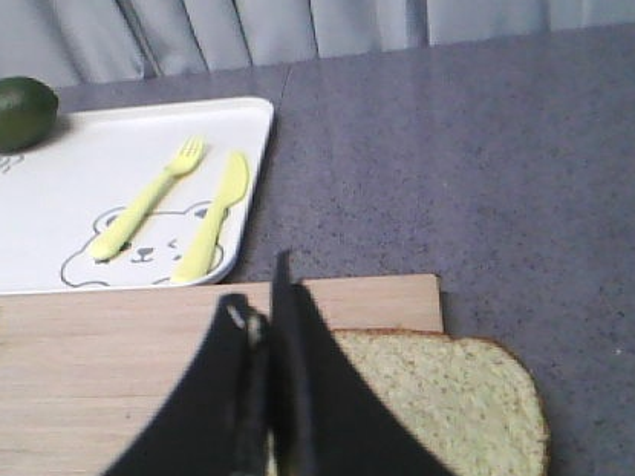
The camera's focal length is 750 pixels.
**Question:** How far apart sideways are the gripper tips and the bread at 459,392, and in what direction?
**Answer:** 8.8 centimeters right

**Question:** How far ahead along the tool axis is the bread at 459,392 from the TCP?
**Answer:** roughly 17.9 centimeters

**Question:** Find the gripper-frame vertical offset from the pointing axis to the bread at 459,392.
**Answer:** 15.1 centimeters down

